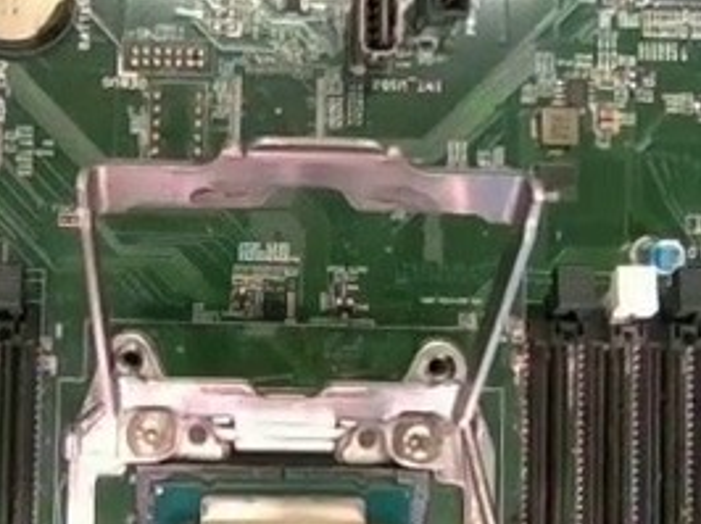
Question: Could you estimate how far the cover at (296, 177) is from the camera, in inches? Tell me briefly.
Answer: In camera coordinates, the cover at (296, 177) has a depth of 7.3in.

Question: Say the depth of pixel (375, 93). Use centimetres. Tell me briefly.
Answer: The camera sees pixel (375, 93) at a depth of 19.2cm.

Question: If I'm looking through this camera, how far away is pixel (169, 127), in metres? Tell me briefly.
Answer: The estimated depth of pixel (169, 127) from the camera is 0.187m.

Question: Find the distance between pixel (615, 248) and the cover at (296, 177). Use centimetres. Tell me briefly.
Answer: Between pixel (615, 248) and the cover at (296, 177), the distance is 6.0cm.

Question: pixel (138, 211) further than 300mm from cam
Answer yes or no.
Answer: No

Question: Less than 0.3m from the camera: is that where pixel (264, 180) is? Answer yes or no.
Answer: Yes

